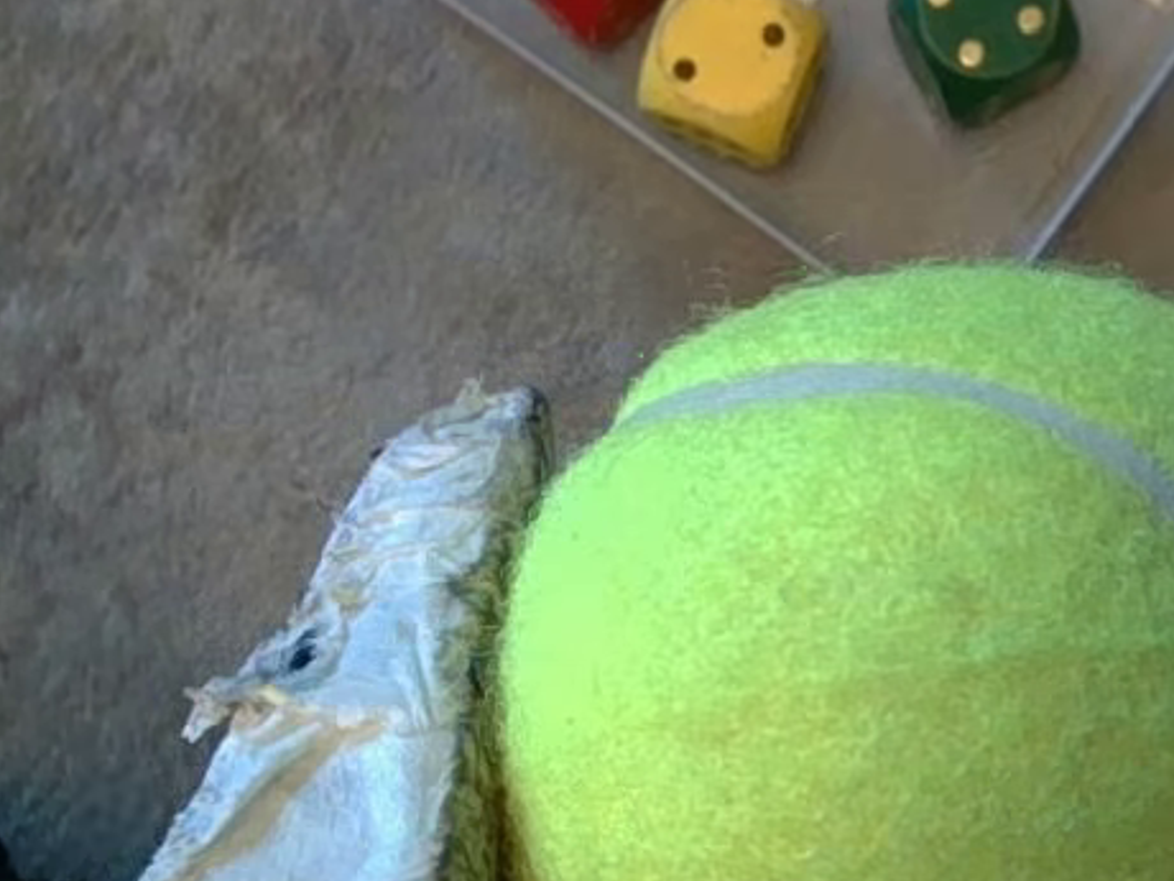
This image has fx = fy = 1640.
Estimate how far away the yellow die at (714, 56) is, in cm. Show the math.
Actual span ≈ 5.4 cm
Endpoints: (653, 32), (809, 95)
Apparent span = √((809 - 653)² + (95 - 32)²) = 168 px
Depth = focal length · actual span / apparent span = 1640 · 5.4 / 168 = 52.7 cm
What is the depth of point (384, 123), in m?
0.580
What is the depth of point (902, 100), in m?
0.572
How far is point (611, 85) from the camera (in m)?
0.565
